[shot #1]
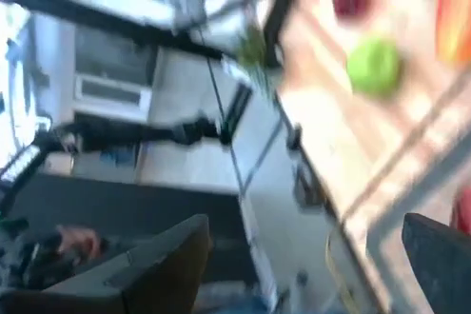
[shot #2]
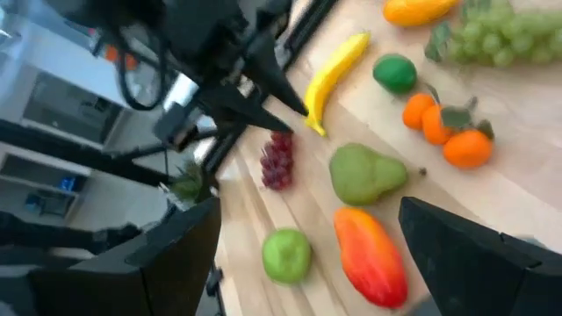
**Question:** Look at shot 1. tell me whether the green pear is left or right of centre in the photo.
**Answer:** right

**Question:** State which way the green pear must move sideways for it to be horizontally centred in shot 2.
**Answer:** left

